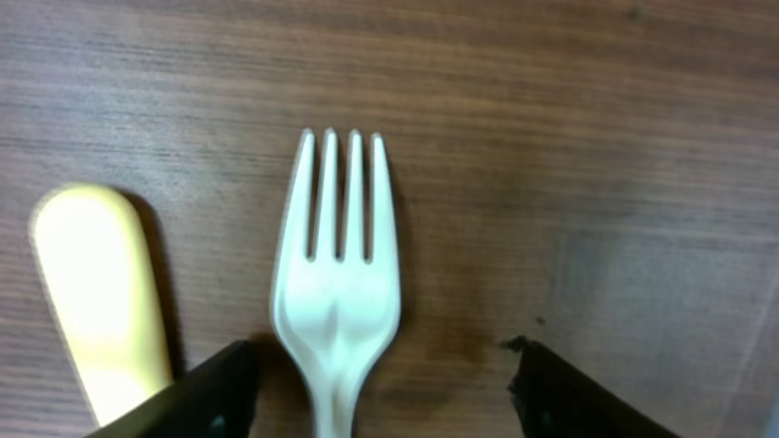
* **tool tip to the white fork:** 20 mm
